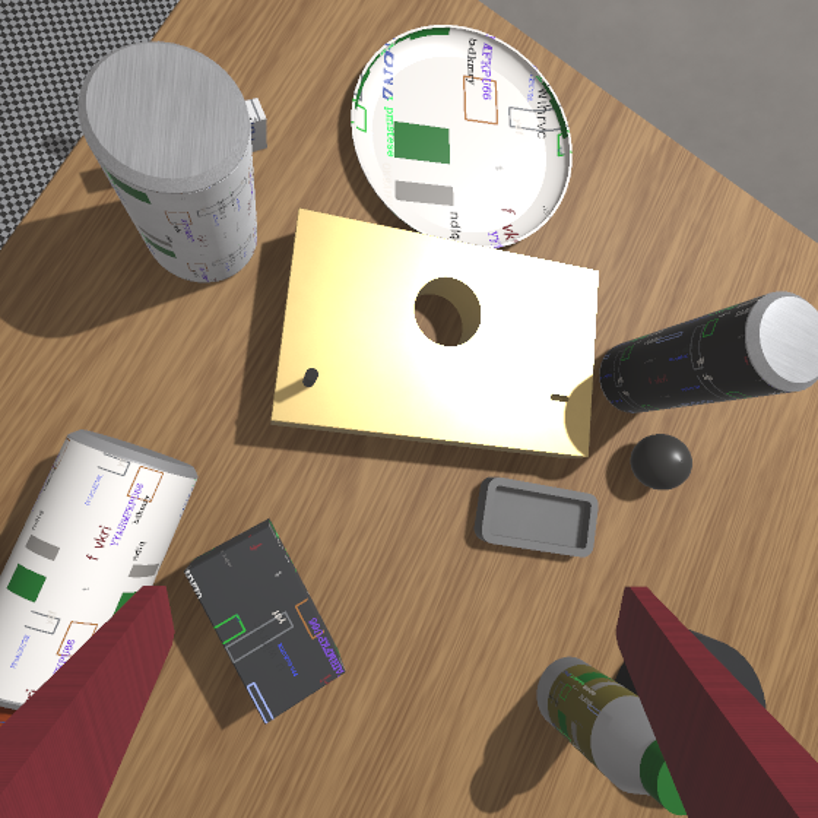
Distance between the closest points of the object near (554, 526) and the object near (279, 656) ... 113 mm
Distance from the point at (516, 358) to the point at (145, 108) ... 233 mm
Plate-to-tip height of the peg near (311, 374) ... 27 mm
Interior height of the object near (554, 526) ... 8 mm
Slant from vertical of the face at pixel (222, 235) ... 0°
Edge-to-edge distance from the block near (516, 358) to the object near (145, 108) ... 23 mm
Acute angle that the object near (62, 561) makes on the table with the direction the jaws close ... 70°
